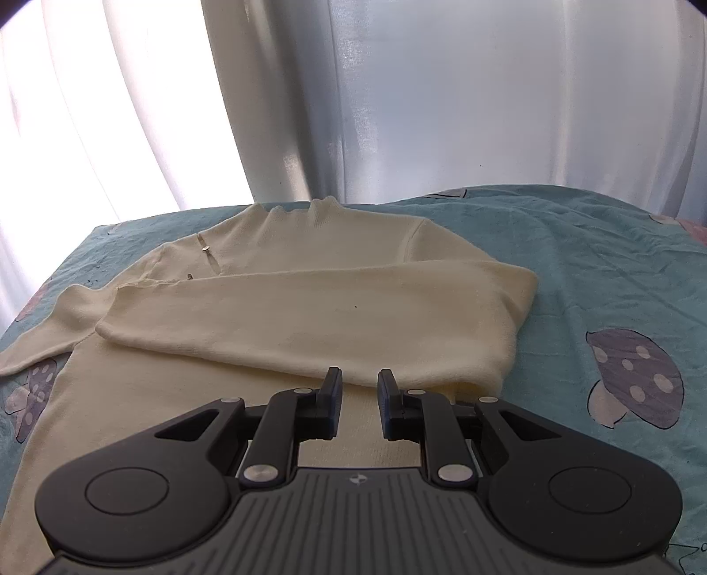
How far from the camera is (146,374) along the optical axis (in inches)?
9.43

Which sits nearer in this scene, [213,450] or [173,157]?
[213,450]

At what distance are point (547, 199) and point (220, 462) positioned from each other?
1.438 feet

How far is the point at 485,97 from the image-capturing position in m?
0.360

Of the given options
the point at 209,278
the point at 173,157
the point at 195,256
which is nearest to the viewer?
the point at 209,278

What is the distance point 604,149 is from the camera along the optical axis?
0.350 meters

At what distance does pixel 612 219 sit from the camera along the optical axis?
292 mm

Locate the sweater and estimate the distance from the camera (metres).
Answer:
(309, 301), 0.258 metres

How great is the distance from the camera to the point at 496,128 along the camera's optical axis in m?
0.389

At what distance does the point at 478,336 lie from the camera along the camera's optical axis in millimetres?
197

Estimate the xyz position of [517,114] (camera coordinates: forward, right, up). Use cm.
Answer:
(36.5, 21.7, 25.9)

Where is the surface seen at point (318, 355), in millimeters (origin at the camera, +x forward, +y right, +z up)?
(222, -29, -37)

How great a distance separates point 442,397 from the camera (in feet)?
0.302

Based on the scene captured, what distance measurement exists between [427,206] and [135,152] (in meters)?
0.536

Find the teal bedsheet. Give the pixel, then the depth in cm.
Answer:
(597, 274), 24.0 cm

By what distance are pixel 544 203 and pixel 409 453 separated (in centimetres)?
33.5

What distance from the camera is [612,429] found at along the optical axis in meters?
0.142

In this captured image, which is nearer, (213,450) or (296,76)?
(213,450)

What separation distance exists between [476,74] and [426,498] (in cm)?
46.4
